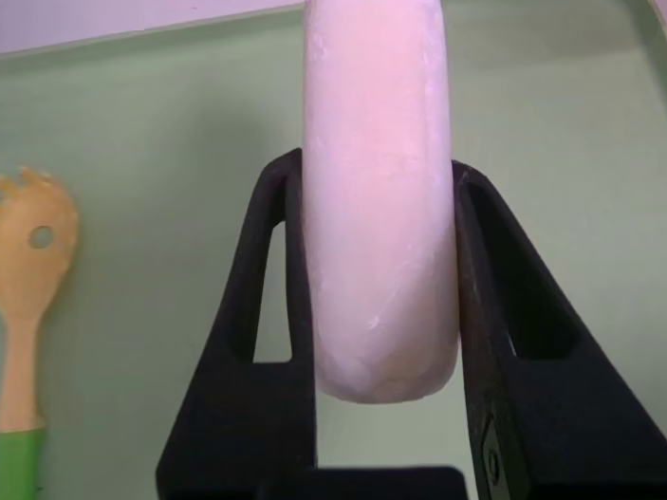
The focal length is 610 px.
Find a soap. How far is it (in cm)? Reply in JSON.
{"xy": [379, 157], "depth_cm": 10.3}
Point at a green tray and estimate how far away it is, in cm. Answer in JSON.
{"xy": [156, 112], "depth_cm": 27.3}
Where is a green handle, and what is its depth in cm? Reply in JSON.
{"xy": [16, 444], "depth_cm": 21.3}
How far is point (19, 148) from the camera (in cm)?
26.6
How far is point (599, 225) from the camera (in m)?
0.257
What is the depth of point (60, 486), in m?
0.220
